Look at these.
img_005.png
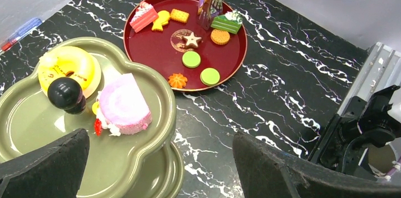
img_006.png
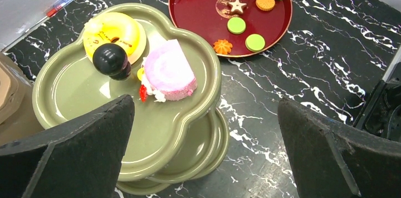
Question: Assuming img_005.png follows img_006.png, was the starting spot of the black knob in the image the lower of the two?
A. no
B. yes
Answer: A.

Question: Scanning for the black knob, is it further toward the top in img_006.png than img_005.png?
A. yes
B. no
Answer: A.

